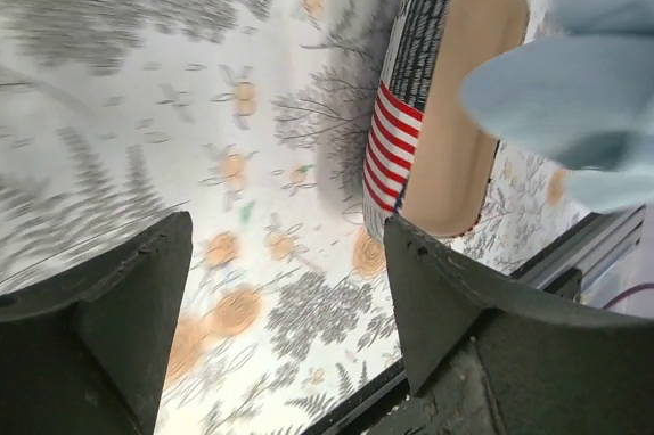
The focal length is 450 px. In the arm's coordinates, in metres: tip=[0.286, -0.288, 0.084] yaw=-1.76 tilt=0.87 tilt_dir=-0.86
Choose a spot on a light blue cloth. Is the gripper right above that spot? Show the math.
Light blue cloth: pixel (569, 98)
Going straight down, the gripper lands at: (191, 176)
Offset right in the image ≈ 0.092 m
Offset up in the image ≈ 0.042 m
Image right, in the arm's axes = (cos(yaw), sin(yaw)) = (cos(-1.76), sin(-1.76)) = (-0.188, -0.982)
Image up, in the arm's axes = (-sin(yaw), cos(yaw)) = (0.982, -0.188)
Move = offset right × image right + offset up × image up = 0.092 × (-0.188, -0.982) + 0.042 × (0.982, -0.188) = (0.024, -0.098) m
New position = tip + move = (0.286, -0.288) + (0.024, -0.098) = (0.310, -0.386) m
Length of the move = √(0.024² + (-0.098)²) = 0.101 m
Lined up (within 0.02 m)? 0.101 ≥ 0.02, so no
